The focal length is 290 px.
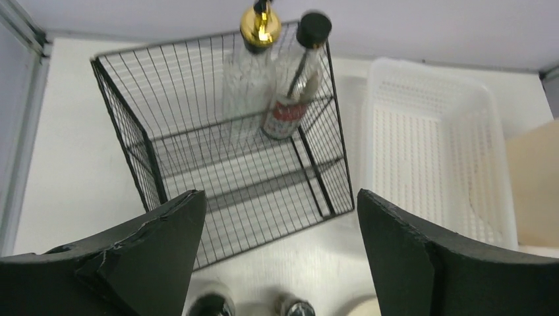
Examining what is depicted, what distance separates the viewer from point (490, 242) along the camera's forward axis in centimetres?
48.2

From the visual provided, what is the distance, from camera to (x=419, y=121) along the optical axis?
614 mm

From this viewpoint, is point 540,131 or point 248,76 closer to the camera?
point 248,76

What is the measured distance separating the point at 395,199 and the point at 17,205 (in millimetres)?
639

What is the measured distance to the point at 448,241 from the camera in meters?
0.079

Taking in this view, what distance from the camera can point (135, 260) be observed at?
8.1 centimetres

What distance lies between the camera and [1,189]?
43.2 centimetres

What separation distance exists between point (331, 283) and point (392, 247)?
0.428 meters

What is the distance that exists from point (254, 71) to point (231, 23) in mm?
285

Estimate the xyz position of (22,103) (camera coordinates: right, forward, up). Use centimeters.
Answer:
(-46.3, 50.2, 10.3)

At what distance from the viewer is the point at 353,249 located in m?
0.510

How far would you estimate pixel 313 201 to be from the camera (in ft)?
1.703

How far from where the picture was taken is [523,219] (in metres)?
0.500

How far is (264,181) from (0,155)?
0.422m

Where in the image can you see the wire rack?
(230, 165)

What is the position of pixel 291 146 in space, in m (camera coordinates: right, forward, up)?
(0.014, 0.542, 0.027)

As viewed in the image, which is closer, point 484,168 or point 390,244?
point 390,244
